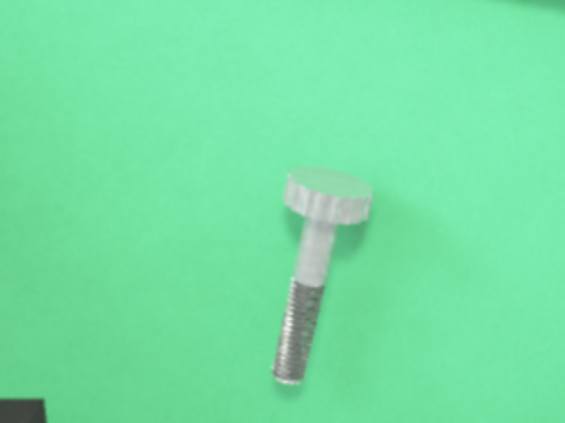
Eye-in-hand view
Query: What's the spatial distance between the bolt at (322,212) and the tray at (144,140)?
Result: 3.5 cm
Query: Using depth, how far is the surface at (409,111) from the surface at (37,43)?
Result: 6.1 cm
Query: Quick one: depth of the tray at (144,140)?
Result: 15.2 cm
